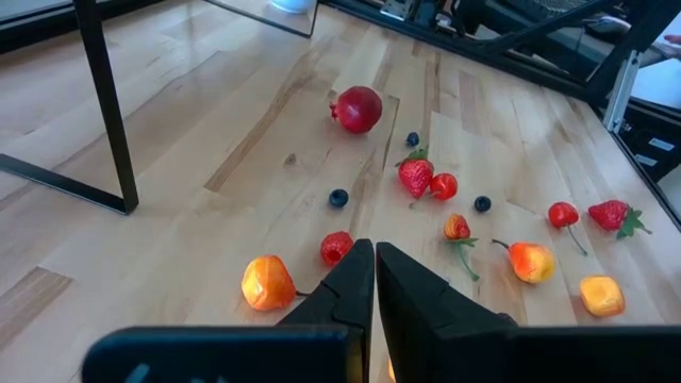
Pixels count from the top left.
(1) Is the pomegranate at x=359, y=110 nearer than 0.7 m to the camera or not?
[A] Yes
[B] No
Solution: [A] Yes
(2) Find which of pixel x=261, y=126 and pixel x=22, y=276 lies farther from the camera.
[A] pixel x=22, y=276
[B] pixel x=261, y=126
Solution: [B] pixel x=261, y=126
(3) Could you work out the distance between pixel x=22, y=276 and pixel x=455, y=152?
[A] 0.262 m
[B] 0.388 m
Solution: [B] 0.388 m
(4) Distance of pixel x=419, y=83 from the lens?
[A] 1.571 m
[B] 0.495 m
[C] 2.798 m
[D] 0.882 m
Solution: [B] 0.495 m
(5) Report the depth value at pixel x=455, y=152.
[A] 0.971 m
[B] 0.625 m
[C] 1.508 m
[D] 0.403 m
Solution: [D] 0.403 m
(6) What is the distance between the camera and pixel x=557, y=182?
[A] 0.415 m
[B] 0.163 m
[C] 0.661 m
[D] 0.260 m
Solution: [A] 0.415 m
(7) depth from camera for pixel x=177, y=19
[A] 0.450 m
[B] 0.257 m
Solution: [A] 0.450 m
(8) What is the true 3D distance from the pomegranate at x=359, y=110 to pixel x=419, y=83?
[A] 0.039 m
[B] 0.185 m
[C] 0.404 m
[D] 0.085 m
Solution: [B] 0.185 m
